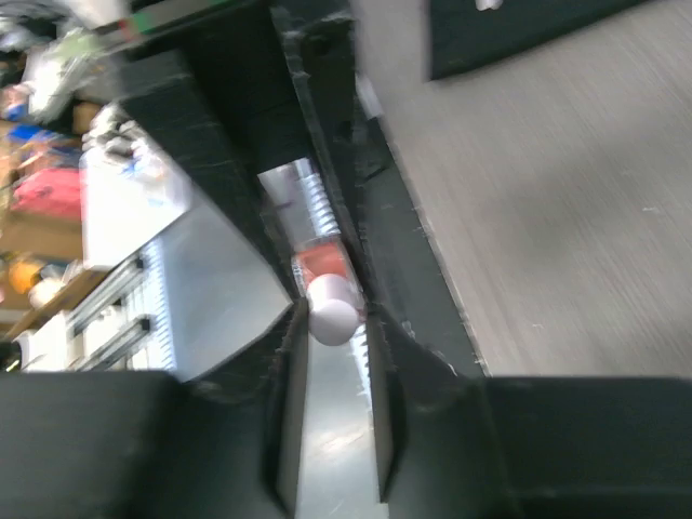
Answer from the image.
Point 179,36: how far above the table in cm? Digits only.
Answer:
33.3
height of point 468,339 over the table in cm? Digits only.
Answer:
0.0
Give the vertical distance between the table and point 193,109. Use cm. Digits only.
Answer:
32.5
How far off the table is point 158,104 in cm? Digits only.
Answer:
33.3
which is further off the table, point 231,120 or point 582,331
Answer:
point 231,120
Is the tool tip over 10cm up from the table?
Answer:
Yep.
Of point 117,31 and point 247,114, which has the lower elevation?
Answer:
point 247,114
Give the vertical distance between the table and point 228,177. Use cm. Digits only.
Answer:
30.2
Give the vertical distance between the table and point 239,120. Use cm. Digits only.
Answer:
29.4
